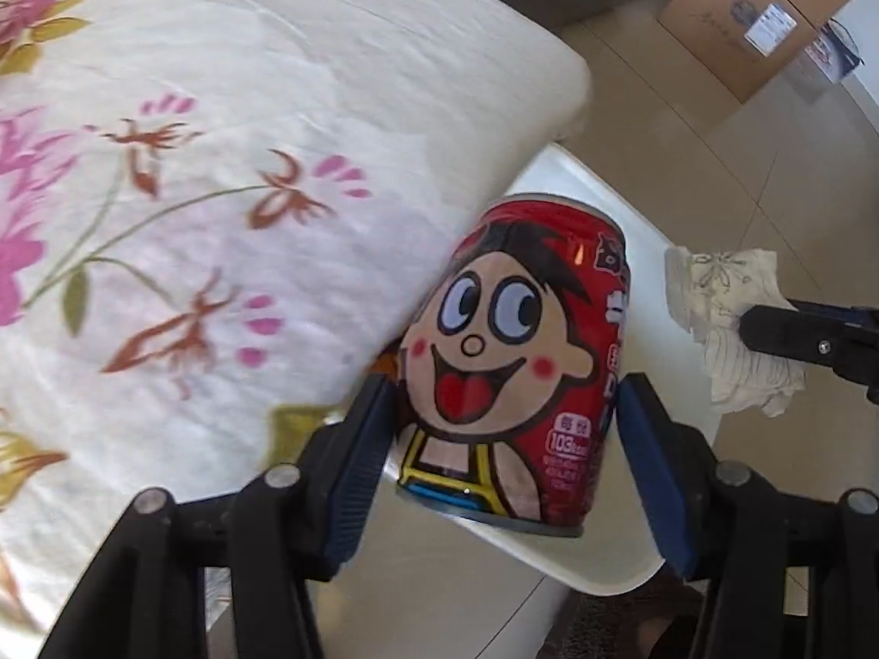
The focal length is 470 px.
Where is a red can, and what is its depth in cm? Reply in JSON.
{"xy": [519, 366], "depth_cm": 10.3}
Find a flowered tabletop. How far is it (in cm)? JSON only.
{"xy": [142, 182], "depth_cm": 14.0}
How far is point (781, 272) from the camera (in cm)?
83.3
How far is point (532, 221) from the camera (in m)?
0.122
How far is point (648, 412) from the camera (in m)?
0.098
